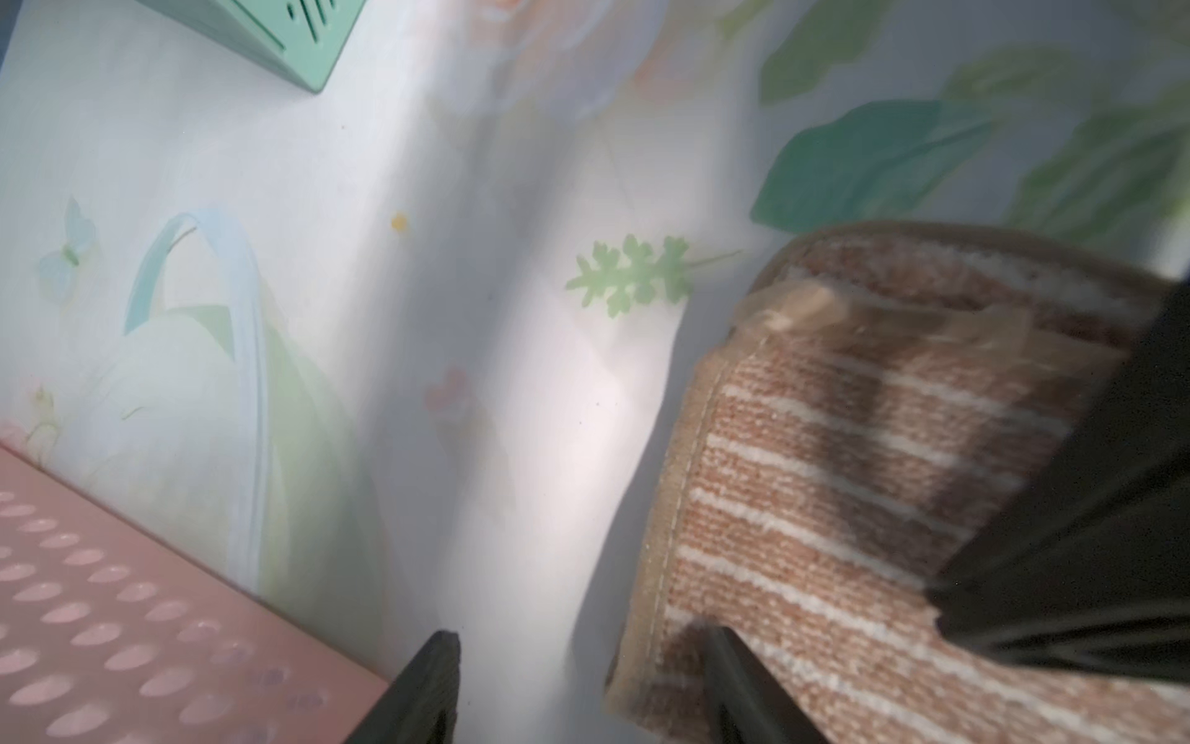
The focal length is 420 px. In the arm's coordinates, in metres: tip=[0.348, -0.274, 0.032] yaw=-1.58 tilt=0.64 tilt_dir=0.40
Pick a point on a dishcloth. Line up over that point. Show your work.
Dishcloth: at (838, 482)
Spot straight below the gripper: (603, 597)
Error right in the picture ≈ 0.056 m
Error up in the picture ≈ 0.029 m
Picture right, in the arm's axes = (cos(yaw), sin(yaw)) = (cos(-1.58), sin(-1.58)) = (-0.009, -1.000)
Picture up, in the arm's axes = (-sin(yaw), cos(yaw)) = (1.000, -0.009)
Move = error right · picture right + error up · picture up = 0.056 · (-0.009, -1.000) + 0.029 · (1.000, -0.009) = (0.028, -0.056) m
Goal = tip + move = (0.348, -0.274) + (0.028, -0.056) = (0.376, -0.330) m
Distance to move = √(0.028² + (-0.056)²) = 0.063 m
Lined up to begin with (within 0.02 m)? 0.063 ≥ 0.02, so no
